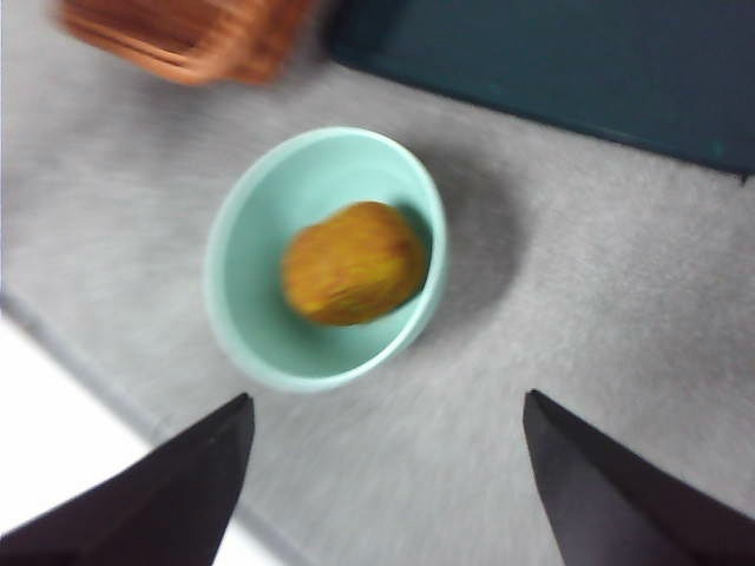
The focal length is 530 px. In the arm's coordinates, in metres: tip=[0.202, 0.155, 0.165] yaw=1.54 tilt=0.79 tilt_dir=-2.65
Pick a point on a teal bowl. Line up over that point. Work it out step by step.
Teal bowl: at (326, 170)
Where the gripper would land: (523, 425)
Error right in the image ≈ -0.081 m
Error up in the image ≈ 0.126 m
Image right, in the arm's axes = (cos(yaw), sin(yaw)) = (cos(1.54), sin(1.54)) = (0.031, 1.000)
Image up, in the arm's axes = (-sin(yaw), cos(yaw)) = (-1.000, 0.031)
Move = error right × image right + error up × image up = -0.081 × (0.031, 1.000) + 0.126 × (-1.000, 0.031) = (-0.129, -0.077) m
Target = tip + move = (0.202, 0.155) + (-0.129, -0.077) = (0.073, 0.078) m
Length of the move = √((-0.129)² + (-0.077)²) = 0.150 m
Lined up before the move (within 0.02 m)? 0.150 ≥ 0.02, so no
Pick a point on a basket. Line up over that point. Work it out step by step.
Basket: at (190, 41)
Where the gripper would land: (523, 425)
Error right in the image ≈ -0.210 m
Error up in the image ≈ 0.264 m
Image right, in the arm's axes = (cos(yaw), sin(yaw)) = (cos(1.54), sin(1.54)) = (0.031, 1.000)
Image up, in the arm's axes = (-sin(yaw), cos(yaw)) = (-1.000, 0.031)
Move = error right × image right + error up × image up = -0.210 × (0.031, 1.000) + 0.264 × (-1.000, 0.031) = (-0.271, -0.202) m
Target = tip + move = (0.202, 0.155) + (-0.271, -0.202) = (-0.069, -0.047) m
Length of the move = √((-0.271)² + (-0.202)²) = 0.338 m
Lined up before the move (within 0.02 m)? 0.338 ≥ 0.02, so no
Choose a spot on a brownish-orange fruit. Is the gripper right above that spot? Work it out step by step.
Brownish-orange fruit: at (352, 265)
Where the gripper would land: (523, 425)
Error right in the image ≈ -0.061 m
Error up in the image ≈ 0.069 m
Image right, in the arm's axes = (cos(yaw), sin(yaw)) = (cos(1.54), sin(1.54)) = (0.031, 1.000)
Image up, in the arm's axes = (-sin(yaw), cos(yaw)) = (-1.000, 0.031)
Move = error right × image right + error up × image up = -0.061 × (0.031, 1.000) + 0.069 × (-1.000, 0.031) = (-0.071, -0.059) m
Target = tip + move = (0.202, 0.155) + (-0.071, -0.059) = (0.131, 0.096) m
Length of the move = √((-0.071)² + (-0.059)²) = 0.092 m
Lined up (within 0.02 m)? 0.092 ≥ 0.02, so no
